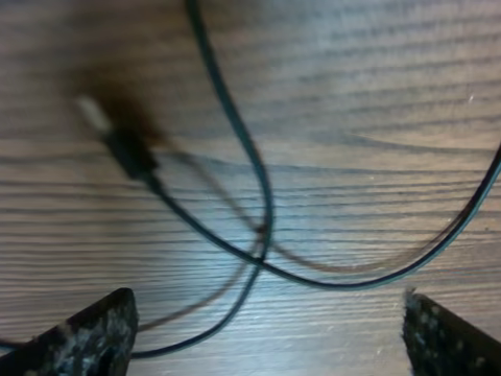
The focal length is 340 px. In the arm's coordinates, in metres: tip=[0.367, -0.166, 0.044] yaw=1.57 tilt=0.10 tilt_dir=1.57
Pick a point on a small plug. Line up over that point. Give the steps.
Small plug: pixel (123, 141)
Where the gripper would land: (259, 210)
Gap right in the image: about -0.050 m
Gap up in the image: about 0.032 m
Image right, in the arm's axes = (cos(yaw), sin(yaw)) = (cos(1.57), sin(1.57)) = (0.001, 1.000)
Image up, in the arm's axes = (-sin(yaw), cos(yaw)) = (-1.000, 0.001)
Move = gap right * image right + gap up * image up = -0.050 * (0.001, 1.000) + 0.032 * (-1.000, 0.001) = (-0.032, -0.050) m
Goal = tip + move = (0.367, -0.166) + (-0.032, -0.050) = (0.335, -0.216) m
Length of the move = sqrt((-0.032)^2 + (-0.050)^2) = 0.059 m
Lined up before the move (within 0.02 m)? 0.059 >= 0.02, so no
